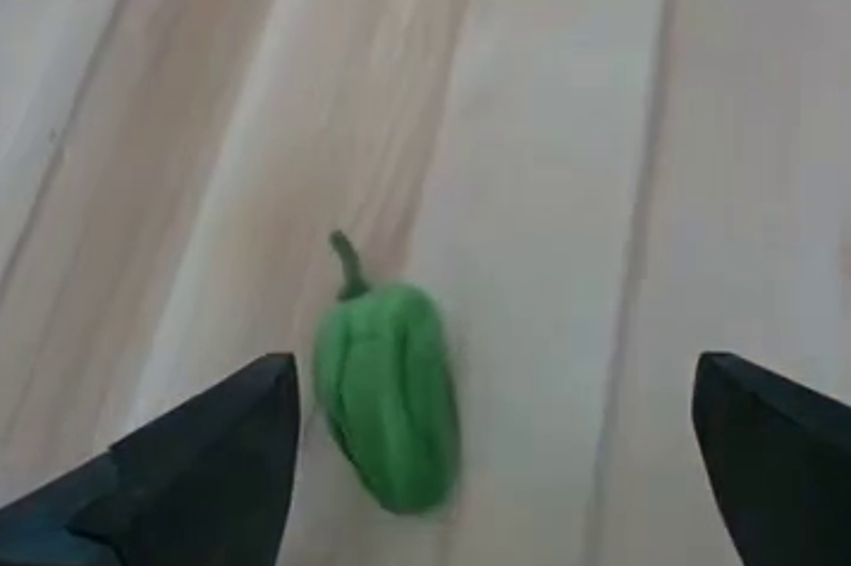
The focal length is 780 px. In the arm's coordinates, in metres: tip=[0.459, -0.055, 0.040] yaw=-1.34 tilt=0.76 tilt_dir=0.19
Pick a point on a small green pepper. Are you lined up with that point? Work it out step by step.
Small green pepper: at (383, 385)
Spot straight below the gripper: (472, 441)
Error right in the image: about -0.017 m
Error up in the image: about 0.006 m
Image right, in the arm's axes = (cos(yaw), sin(yaw)) = (cos(-1.34), sin(-1.34)) = (0.229, -0.973)
Image up, in the arm's axes = (-sin(yaw), cos(yaw)) = (0.973, 0.229)
Move = error right * image right + error up * image up = -0.017 * (0.229, -0.973) + 0.006 * (0.973, 0.229) = (0.002, 0.018) m
New position = tip + move = (0.459, -0.055) + (0.002, 0.018) = (0.461, -0.037) m
Distance to move = sqrt(0.002^2 + 0.018^2) = 0.018 m
Lined up (within 0.02 m)? 0.018 < 0.02, so yes
